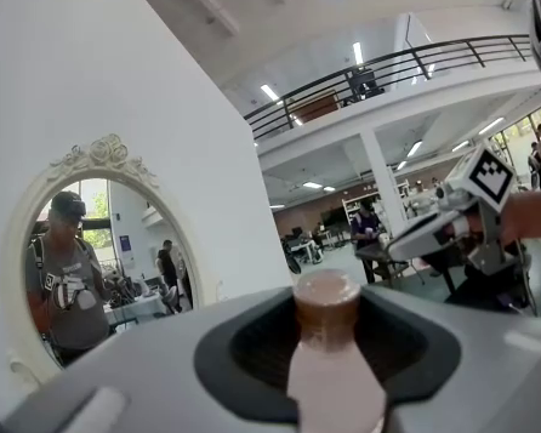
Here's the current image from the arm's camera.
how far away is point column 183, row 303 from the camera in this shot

It's 59.6 centimetres away.

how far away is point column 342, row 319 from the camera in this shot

It's 9.1 centimetres away.

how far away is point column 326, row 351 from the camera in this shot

It's 10.2 centimetres away.

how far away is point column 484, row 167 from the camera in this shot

It's 11.5 centimetres away.

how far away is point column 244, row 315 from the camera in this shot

It's 8.0 centimetres away.

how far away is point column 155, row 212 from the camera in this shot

It's 58.1 centimetres away.

